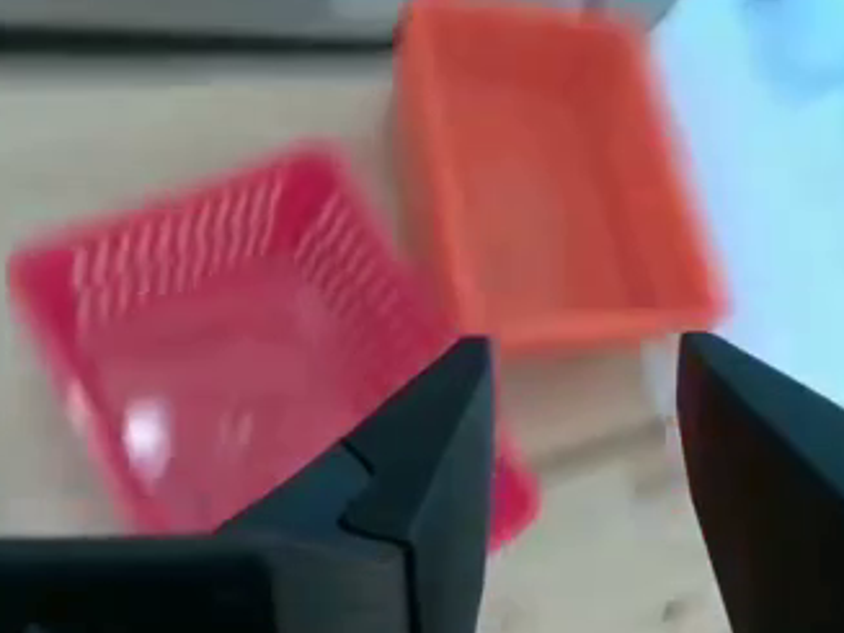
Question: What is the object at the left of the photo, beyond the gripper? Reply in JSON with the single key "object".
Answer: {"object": "pinkish-red plastic basket with slotted sides"}

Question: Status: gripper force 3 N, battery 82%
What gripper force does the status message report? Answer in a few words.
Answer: 3 N

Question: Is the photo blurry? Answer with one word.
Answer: Yes

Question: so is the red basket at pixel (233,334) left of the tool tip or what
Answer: yes

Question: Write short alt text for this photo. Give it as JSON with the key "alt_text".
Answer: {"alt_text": "Blurry view past dark gripper fingers of two brightly coloured open containers on a pale surface"}

